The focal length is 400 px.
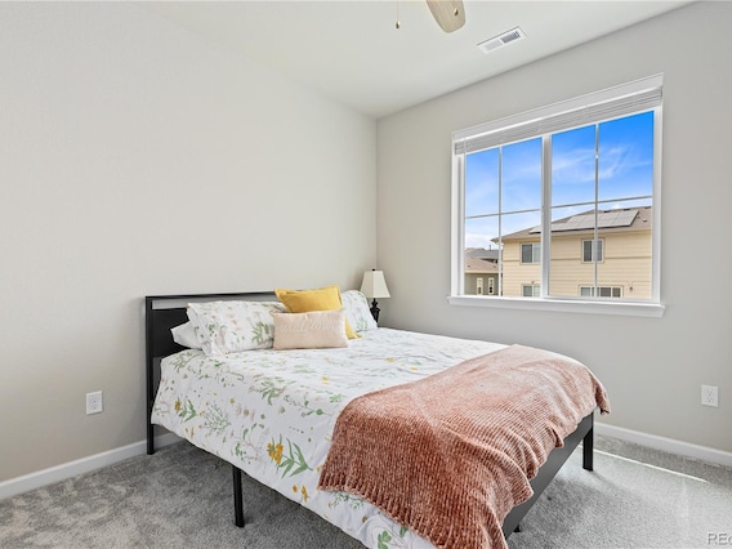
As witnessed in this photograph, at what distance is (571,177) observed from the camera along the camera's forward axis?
2.86m

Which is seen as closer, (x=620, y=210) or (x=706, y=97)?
(x=706, y=97)

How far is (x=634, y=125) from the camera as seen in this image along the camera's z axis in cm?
258

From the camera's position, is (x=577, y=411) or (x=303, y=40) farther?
(x=303, y=40)

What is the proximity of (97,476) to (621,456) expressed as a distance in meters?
2.95

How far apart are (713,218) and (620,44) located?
1239 mm

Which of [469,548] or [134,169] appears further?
[134,169]

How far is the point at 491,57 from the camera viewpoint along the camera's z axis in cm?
283

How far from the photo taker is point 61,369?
219 centimetres

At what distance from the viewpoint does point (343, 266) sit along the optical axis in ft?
12.2

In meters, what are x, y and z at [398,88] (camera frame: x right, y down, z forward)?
(0.28, -1.55, 3.34)

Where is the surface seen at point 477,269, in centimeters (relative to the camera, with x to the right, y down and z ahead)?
(95, -4, 339)

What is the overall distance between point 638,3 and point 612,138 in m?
0.77

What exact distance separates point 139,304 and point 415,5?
2.39 m

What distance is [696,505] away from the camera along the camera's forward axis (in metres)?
1.81

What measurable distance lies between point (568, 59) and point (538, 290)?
5.37ft

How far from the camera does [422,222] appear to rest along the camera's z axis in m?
3.63

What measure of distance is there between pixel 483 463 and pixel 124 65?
9.11 ft

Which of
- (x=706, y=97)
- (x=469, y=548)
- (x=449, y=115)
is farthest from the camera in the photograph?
(x=449, y=115)

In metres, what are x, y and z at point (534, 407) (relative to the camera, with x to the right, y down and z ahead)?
(0.63, 0.50, 1.48)

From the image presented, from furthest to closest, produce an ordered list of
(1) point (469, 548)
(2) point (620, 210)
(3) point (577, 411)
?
(2) point (620, 210)
(3) point (577, 411)
(1) point (469, 548)

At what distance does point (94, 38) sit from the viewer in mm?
2278

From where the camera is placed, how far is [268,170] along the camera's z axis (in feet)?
10.2
